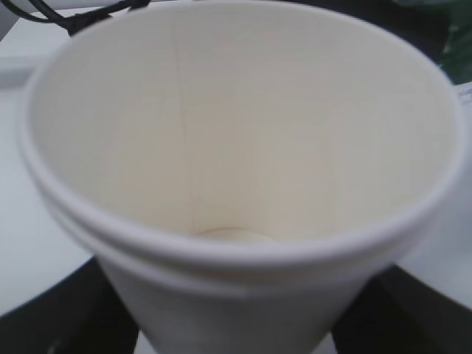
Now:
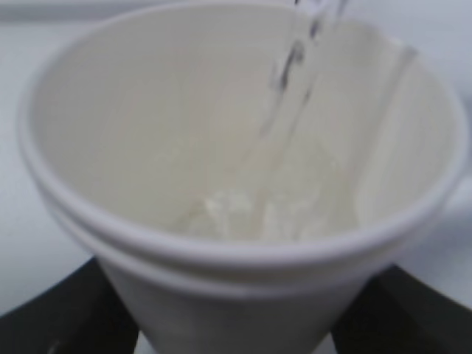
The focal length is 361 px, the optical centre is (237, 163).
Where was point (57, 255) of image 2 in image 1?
hidden
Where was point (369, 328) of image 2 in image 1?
on the gripper
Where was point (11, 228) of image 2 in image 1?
[30, 284]
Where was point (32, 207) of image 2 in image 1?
[48, 263]
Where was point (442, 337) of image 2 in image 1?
on the gripper
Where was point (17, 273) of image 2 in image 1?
hidden
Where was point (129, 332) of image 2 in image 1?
on the gripper
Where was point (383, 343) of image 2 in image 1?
on the gripper
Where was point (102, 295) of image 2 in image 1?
on the gripper
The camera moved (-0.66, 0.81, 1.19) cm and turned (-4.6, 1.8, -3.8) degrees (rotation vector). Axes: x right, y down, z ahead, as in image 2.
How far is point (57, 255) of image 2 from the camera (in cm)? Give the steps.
Match in image 1: hidden, so can't triangulate
Estimated depth ≈ 15.6 cm
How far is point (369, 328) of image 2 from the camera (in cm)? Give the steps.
Match in image 1: it moves with the camera, so can't triangulate
Estimated depth ≈ 7.9 cm
